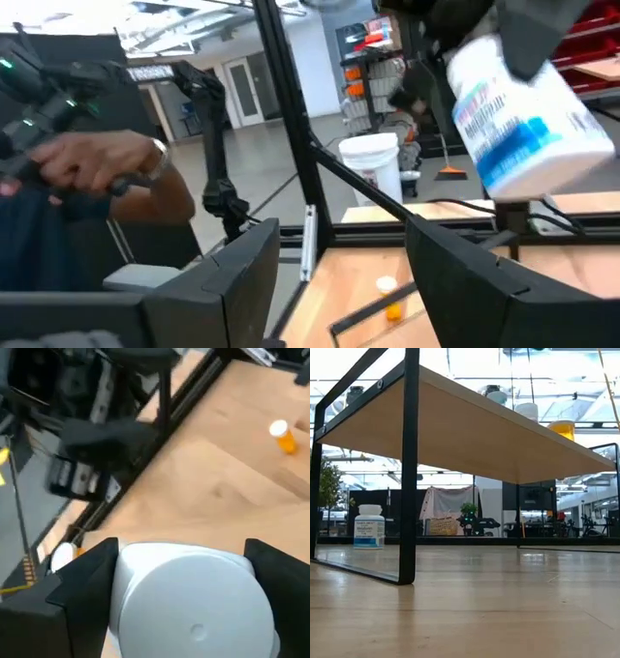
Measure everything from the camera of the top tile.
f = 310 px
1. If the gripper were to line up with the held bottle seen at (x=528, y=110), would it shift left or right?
right
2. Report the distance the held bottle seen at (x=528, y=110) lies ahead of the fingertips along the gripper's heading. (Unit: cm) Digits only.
4.8
